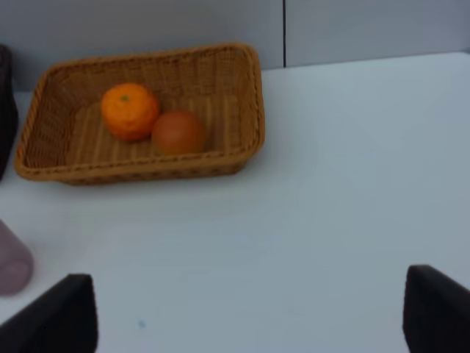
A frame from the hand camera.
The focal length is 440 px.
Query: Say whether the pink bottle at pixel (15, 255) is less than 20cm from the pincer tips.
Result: Nope
